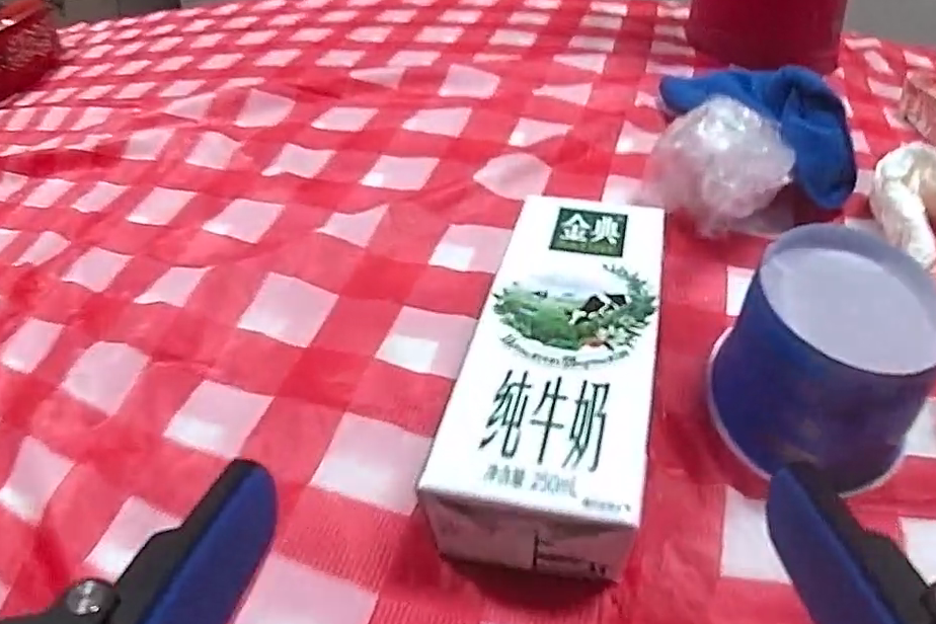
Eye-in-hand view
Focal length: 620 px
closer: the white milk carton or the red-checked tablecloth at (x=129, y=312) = The white milk carton.
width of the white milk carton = 5 cm.
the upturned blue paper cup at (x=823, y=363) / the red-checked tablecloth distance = 27 cm.
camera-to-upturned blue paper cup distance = 15 cm.
